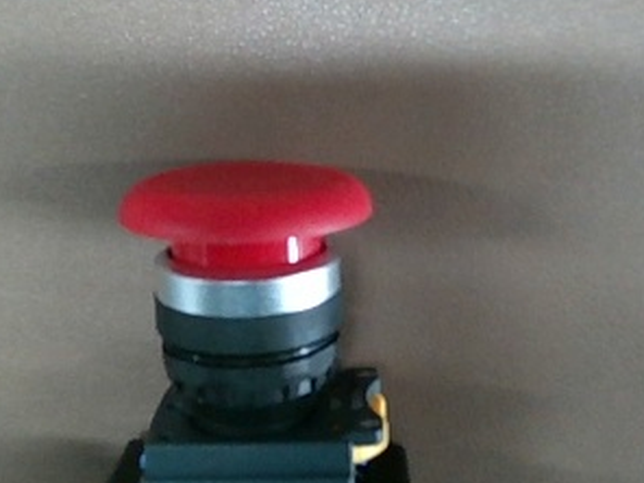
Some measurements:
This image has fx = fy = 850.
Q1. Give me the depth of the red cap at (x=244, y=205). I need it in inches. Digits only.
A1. 5

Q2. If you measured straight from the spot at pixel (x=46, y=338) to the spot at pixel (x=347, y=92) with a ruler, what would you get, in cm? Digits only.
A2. 7

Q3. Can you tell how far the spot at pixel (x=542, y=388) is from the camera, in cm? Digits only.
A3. 15

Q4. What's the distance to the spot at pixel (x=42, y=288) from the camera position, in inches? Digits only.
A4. 6

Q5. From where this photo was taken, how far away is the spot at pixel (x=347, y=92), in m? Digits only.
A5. 0.15

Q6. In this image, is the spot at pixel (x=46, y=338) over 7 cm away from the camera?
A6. Yes

